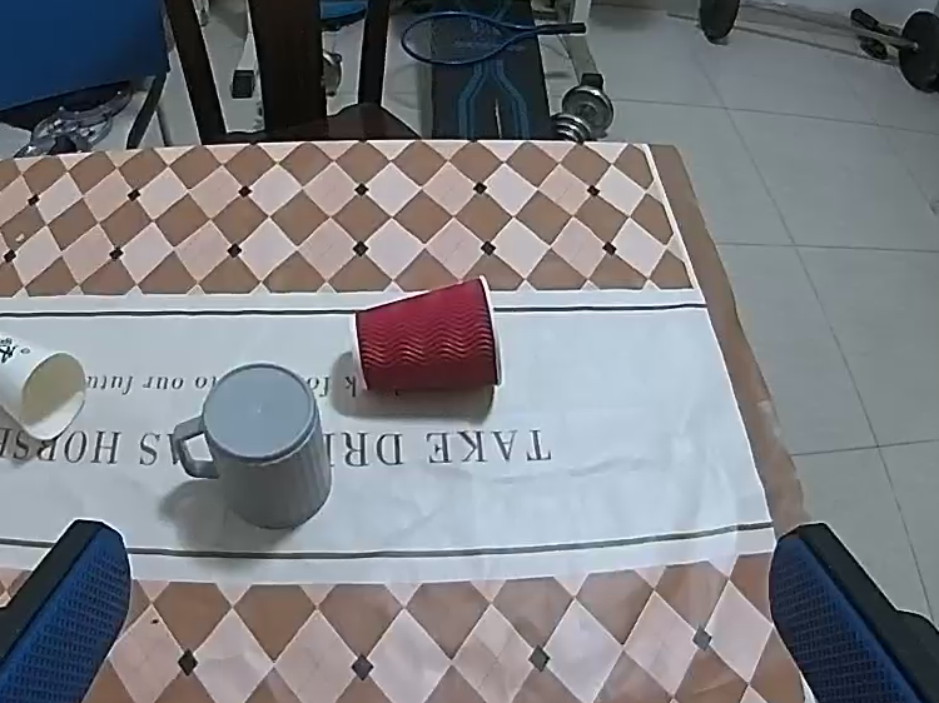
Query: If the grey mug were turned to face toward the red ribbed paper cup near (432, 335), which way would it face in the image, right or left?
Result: right
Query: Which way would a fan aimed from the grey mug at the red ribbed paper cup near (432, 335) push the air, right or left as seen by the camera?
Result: right
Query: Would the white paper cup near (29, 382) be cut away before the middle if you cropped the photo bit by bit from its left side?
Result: yes
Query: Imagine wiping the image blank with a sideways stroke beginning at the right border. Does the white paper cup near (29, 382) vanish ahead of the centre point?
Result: no
